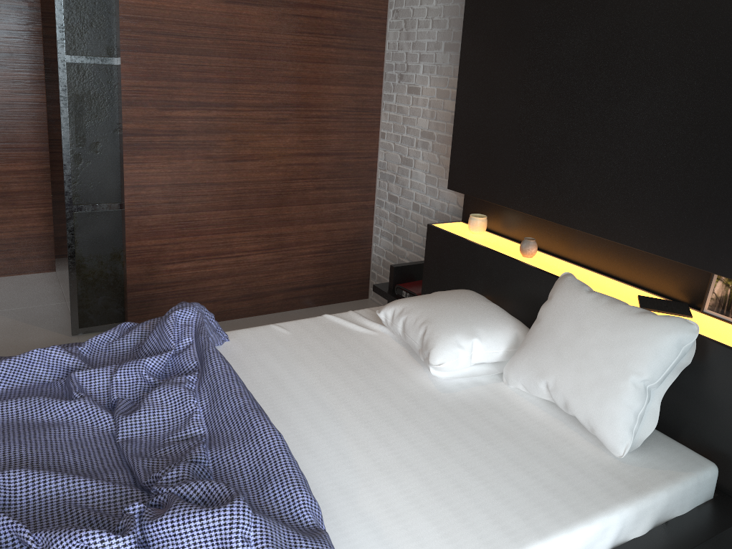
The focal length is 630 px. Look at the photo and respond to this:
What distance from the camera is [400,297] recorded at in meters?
3.39

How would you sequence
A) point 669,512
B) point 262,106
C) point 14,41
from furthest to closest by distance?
1. point 14,41
2. point 262,106
3. point 669,512

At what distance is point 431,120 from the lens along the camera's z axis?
3.41 metres

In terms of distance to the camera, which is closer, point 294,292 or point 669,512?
point 669,512

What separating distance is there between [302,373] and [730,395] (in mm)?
1341

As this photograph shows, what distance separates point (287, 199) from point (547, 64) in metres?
1.76

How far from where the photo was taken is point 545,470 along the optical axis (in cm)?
182

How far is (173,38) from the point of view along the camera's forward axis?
308cm

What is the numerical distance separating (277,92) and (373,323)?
152 centimetres

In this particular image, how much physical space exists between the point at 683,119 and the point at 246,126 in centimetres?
222

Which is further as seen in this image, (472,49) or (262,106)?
(262,106)

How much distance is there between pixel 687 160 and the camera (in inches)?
78.8

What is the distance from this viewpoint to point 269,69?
11.1 ft

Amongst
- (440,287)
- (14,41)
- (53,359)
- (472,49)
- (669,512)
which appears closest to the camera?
(669,512)

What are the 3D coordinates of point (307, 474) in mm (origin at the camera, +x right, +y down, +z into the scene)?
(-154, 529, 1735)

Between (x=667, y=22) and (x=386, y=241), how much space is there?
7.27ft

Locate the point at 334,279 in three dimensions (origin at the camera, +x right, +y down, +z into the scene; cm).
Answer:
(-20, 3, 403)

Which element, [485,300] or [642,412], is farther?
[485,300]

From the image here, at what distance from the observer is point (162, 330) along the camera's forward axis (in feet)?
6.66

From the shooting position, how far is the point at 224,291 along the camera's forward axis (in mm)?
3666

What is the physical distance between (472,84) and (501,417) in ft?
4.97

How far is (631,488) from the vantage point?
177 centimetres

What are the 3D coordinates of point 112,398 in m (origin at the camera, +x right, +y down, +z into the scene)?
(-0.73, 0.35, 1.86)
